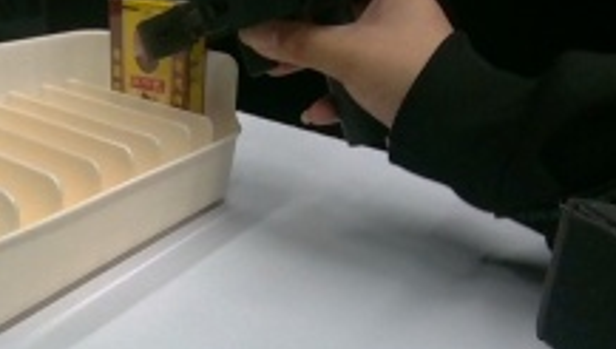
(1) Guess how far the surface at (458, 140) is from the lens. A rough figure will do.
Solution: 0.31 metres
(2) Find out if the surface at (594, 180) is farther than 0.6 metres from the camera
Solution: nope
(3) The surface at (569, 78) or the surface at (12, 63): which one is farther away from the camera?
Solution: the surface at (12, 63)
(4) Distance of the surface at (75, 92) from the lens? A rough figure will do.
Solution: 0.41 metres
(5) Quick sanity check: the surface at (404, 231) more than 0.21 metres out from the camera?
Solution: yep
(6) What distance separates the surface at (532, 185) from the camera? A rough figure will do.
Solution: 0.30 metres
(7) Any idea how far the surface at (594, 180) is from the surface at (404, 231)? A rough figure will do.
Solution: 0.14 metres
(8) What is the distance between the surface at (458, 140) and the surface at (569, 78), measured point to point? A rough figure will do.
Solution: 0.05 metres
